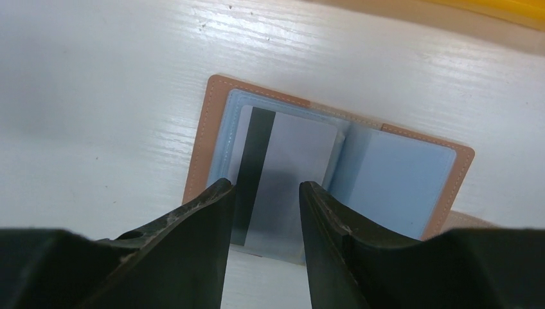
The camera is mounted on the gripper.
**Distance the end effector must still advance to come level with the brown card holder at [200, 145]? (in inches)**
1.1

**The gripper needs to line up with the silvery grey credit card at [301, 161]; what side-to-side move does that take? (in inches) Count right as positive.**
0.8

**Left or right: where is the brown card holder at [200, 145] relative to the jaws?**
left

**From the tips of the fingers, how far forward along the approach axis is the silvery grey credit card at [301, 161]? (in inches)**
0.7

